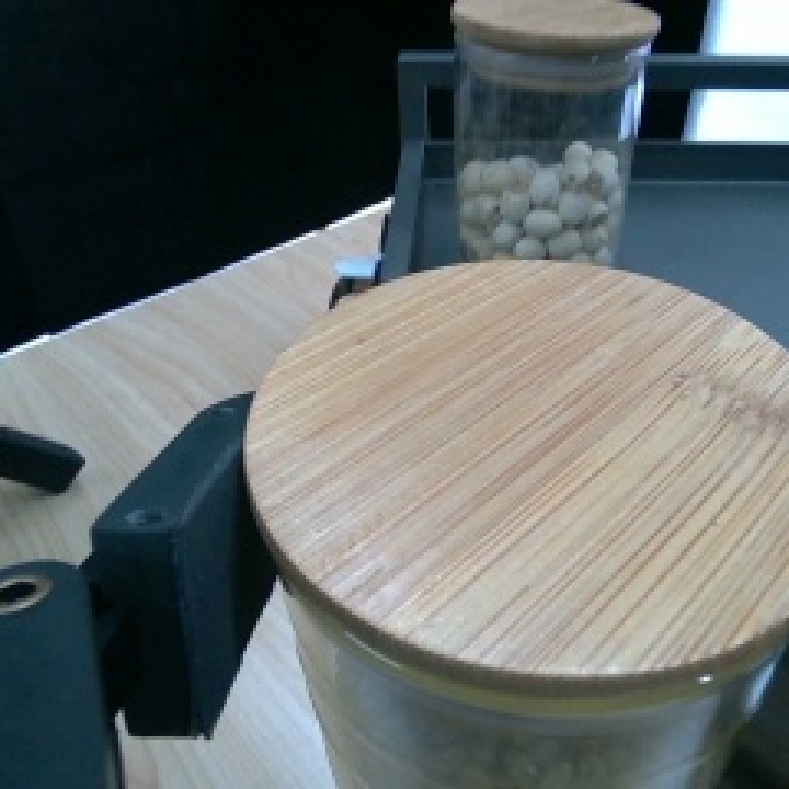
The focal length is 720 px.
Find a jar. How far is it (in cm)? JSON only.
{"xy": [553, 54], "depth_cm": 19.2}
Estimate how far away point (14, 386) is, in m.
0.367
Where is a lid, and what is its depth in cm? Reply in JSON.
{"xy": [553, 478], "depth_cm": 6.9}
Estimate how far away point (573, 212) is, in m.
0.218
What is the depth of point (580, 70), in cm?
19.5
